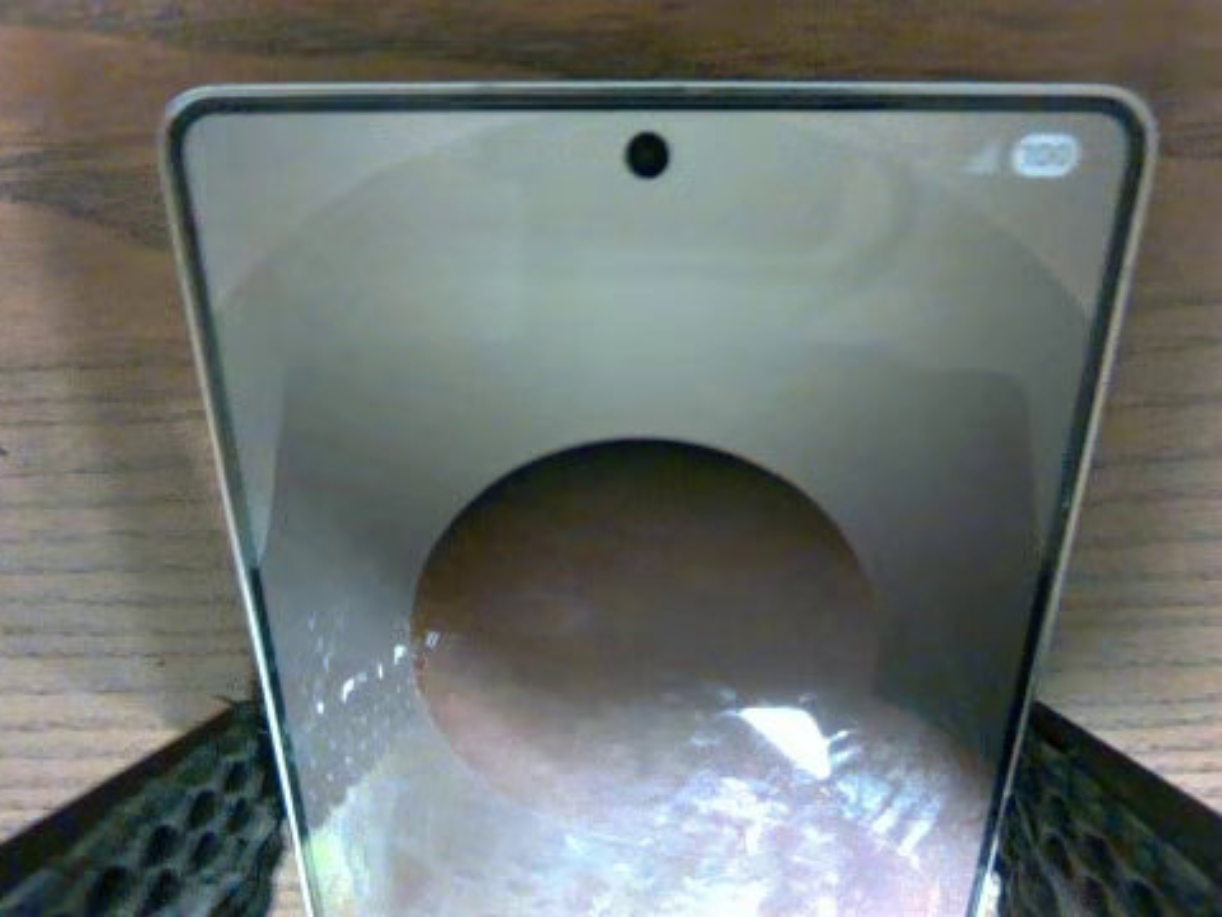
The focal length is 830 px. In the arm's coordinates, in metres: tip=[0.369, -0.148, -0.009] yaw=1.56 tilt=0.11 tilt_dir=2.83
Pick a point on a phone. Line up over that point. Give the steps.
Phone: pixel (640, 306)
Going straight down, the gripper lands at: (611, 752)
Error right in the picture ~ 0.002 m
Error up in the picture ~ 0.052 m
Picture right, in the arm's axes = (cos(yaw), sin(yaw)) = (cos(1.56), sin(1.56)) = (0.011, 1.000)
Picture up, in the arm's axes = (-sin(yaw), cos(yaw)) = (-1.000, 0.011)
Move = error right * picture right + error up * picture up = 0.002 * (0.011, 1.000) + 0.052 * (-1.000, 0.011) = (-0.052, 0.003) m
New position = tip + move = (0.369, -0.148) + (-0.052, 0.003) = (0.317, -0.145) m
Distance to move = sqrt((-0.052)**2 + 0.003**2) = 0.052 m
Lined up before the move (within 0.02 m)? 0.052 >= 0.02, so no
